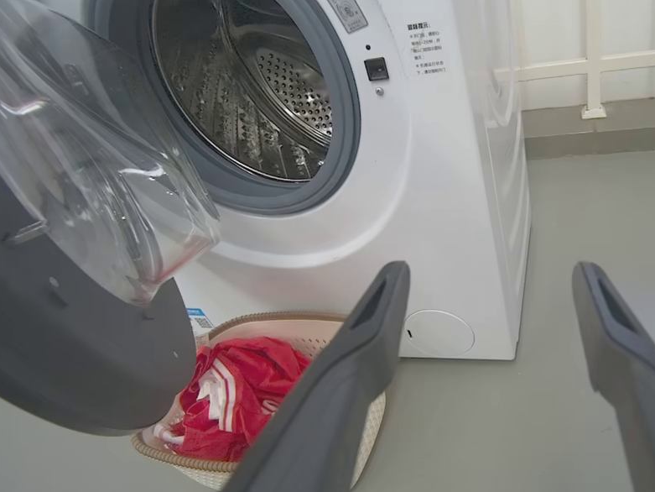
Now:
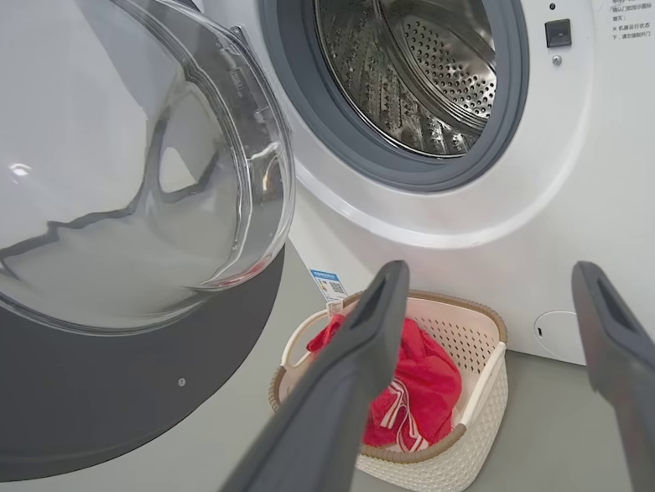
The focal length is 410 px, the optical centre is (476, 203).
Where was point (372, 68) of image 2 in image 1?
[226, 99]
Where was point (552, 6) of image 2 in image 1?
[367, 46]
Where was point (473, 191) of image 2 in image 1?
[326, 209]
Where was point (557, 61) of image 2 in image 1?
[380, 92]
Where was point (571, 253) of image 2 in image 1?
[419, 256]
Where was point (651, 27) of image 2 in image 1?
[444, 64]
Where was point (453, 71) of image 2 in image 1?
[312, 100]
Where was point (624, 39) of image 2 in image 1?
[426, 74]
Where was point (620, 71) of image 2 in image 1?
[428, 100]
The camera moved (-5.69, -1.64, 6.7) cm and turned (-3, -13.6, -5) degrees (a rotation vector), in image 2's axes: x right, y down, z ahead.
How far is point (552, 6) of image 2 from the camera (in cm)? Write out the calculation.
Match in image 1: (367, 46)
Lens distortion: small
Corrected for the turn = (367, 46) rotated by (3, 13.6, 5) degrees = (480, 21)
Shift in x = 480 − 552 = -72 px
Pixels from centre = 480 − 476 = 4 px
Depth = (focal length × move right − pixels from centre × move ahead) ÷ shift = (410 × (-5.69) − 4 × 6.7) ÷ (-72) = (-2332.9 − 26.8) ÷ (-72) = -2359.7 ÷ (-72) = 32.8 cm
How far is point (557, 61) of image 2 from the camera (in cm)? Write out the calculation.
Match in image 1: (380, 92)
Lens distortion: small
Corrected for the turn = (380, 92) rotated by (3, 13.6, 5) degrees = (489, 68)
Shift in x = 489 − 557 = -68 px
Pixels from centre = 489 − 476 = 13 px
Depth = (focal length × move right − pixels from centre × move ahead) ÷ shift = (410 × (-5.69) − 13 × 6.7) ÷ (-68) = (-2332.9 − 87.1) ÷ (-68) = -2420 ÷ (-68) = 35.6 cm
